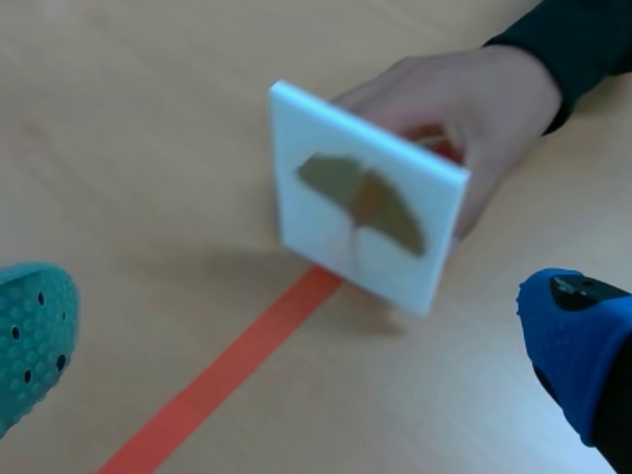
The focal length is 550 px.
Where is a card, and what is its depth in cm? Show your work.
Position in the image: (370, 201)
Edges: (274, 161), (449, 245)
Span in the image = sqrt((449 - 274)^2 + (245 - 161)^2) = 194 px
Physical span ≈ 9.0 cm
Distance = focal length * physical span / span in the image = 550 * 9.0 / 194 = 25.5 cm
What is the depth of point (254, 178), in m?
0.35
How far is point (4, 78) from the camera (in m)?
0.38
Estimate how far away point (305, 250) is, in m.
0.29
